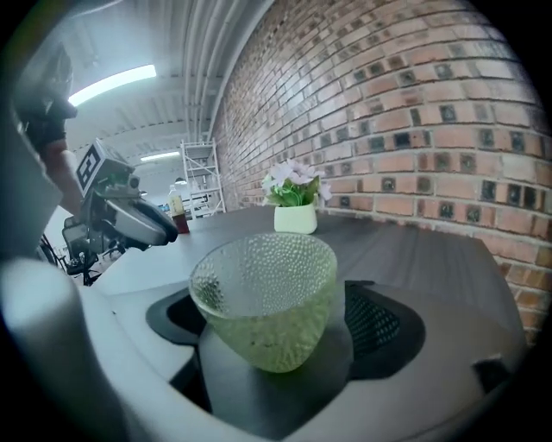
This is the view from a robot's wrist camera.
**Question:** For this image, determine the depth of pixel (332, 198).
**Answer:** 493 millimetres

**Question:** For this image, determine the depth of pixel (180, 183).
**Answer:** 4659 millimetres

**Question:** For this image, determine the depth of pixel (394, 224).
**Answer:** 303 millimetres

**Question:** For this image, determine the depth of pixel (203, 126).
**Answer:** 2711 millimetres

